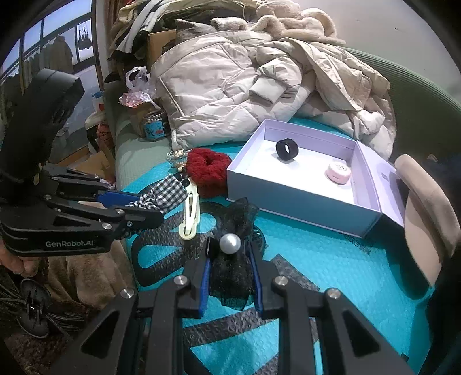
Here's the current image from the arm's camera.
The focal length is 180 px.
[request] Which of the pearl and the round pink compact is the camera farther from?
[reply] I'd go with the round pink compact.
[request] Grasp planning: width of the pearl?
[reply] Maybe 0.011 meters.
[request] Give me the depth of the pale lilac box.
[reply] Estimated at 0.210 meters.
